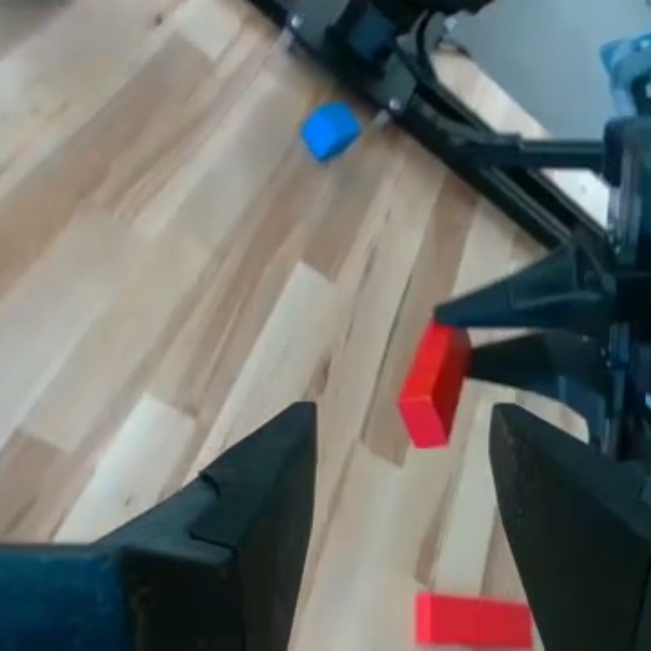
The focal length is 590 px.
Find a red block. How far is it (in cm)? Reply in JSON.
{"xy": [431, 395], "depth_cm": 22.4}
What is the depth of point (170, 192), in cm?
39.4
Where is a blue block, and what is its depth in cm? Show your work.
Location: (330, 132)
Edges: (306, 145), (352, 114)
Size in the image = sqrt((352 - 306)^2 + (145 - 114)^2) = 55 px
Actual size ≈ 4.5 cm
Distance = focal length * actual size / size in the image = 590 * 4.5 / 55 = 48.3 cm
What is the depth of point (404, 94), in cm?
53.9
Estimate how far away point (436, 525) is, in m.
0.413
